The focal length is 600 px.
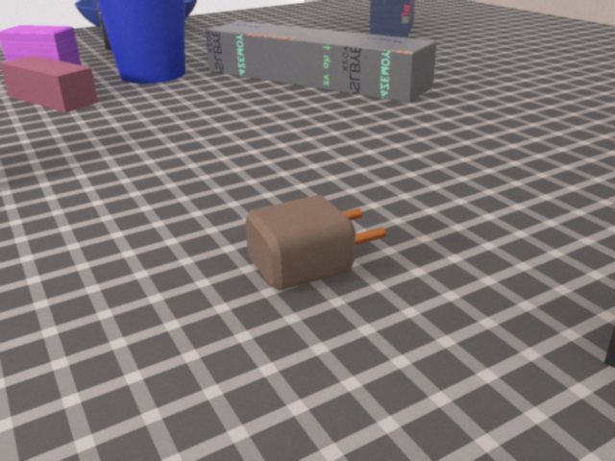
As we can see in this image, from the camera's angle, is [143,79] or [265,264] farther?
[143,79]

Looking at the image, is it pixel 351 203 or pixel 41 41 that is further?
pixel 41 41

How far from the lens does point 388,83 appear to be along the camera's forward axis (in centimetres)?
43.1

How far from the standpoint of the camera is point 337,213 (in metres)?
0.230

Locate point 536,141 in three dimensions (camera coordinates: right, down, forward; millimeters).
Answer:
(137, -53, 358)

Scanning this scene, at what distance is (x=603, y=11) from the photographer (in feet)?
11.047

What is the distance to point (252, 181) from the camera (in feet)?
1.042

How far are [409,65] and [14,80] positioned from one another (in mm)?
295

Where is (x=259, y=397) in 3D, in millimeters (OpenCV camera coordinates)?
(-14, 50, 180)

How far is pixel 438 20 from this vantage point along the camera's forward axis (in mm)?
702

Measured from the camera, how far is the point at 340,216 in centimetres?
22.8

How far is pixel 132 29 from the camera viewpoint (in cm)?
46.4

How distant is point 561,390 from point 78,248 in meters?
0.198

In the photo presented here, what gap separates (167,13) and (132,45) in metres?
0.038

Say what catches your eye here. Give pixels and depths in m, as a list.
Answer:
- plug (304,240): 0.218 m

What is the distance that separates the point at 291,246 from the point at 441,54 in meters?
0.402

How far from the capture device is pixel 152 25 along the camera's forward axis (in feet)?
1.525

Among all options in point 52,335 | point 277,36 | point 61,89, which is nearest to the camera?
point 52,335
